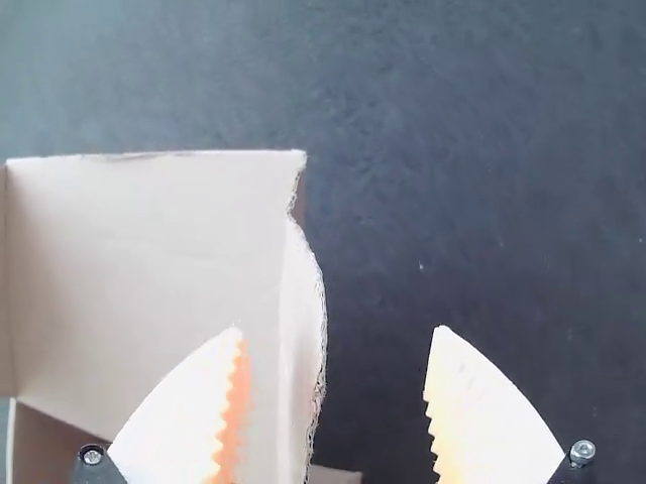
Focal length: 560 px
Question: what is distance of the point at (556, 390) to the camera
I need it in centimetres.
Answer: Somewhere near 25.8 cm.

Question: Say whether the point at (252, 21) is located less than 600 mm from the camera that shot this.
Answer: Yes.

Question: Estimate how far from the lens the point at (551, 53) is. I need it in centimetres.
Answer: Roughly 31.2 cm.

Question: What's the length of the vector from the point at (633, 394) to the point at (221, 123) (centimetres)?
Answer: About 31.2 cm apart.

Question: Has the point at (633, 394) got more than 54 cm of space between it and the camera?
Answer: No.

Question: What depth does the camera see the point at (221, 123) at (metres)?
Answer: Roughly 0.366 m.

